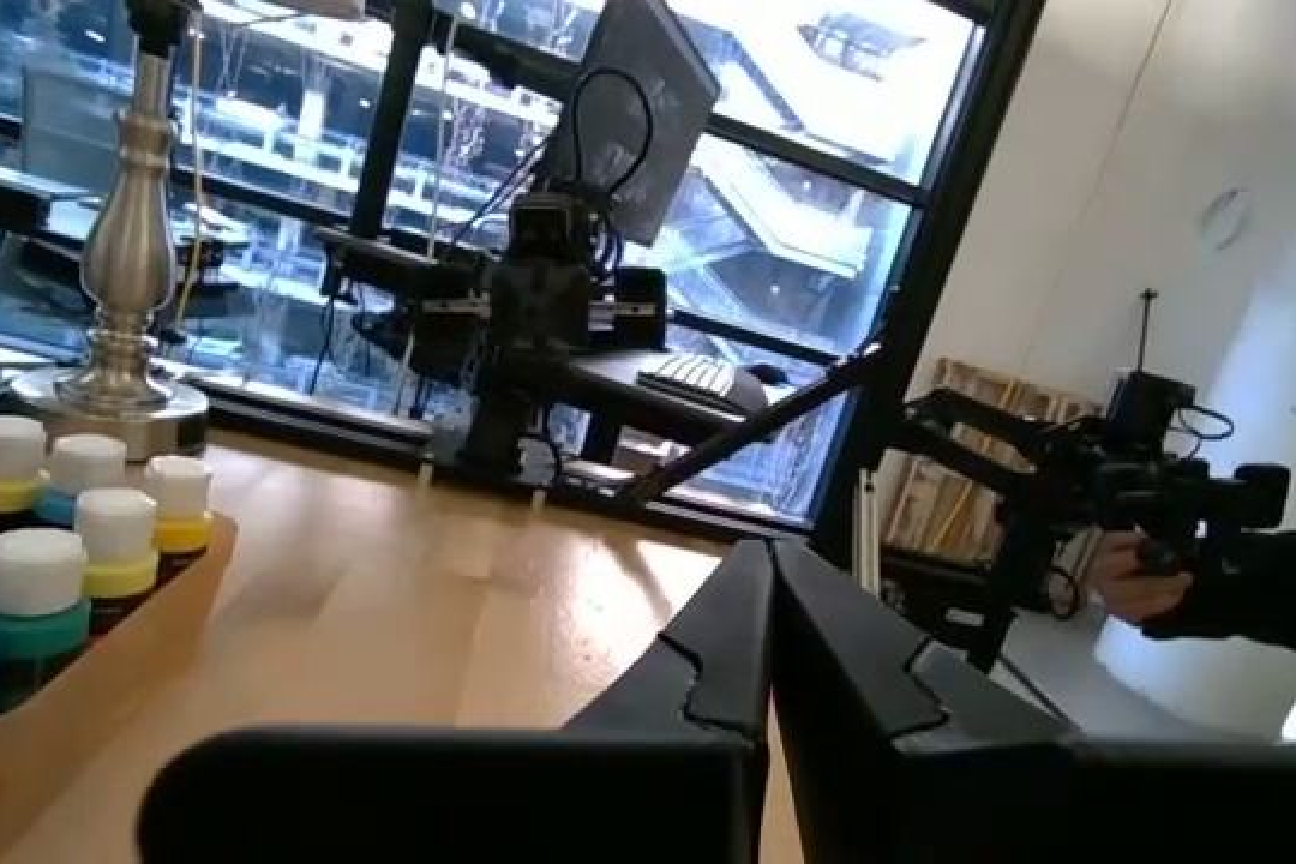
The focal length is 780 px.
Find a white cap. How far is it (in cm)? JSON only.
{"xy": [37, 555], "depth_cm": 26.4}
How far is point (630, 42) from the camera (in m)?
1.168
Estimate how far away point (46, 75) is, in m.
2.615
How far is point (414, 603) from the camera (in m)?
0.508
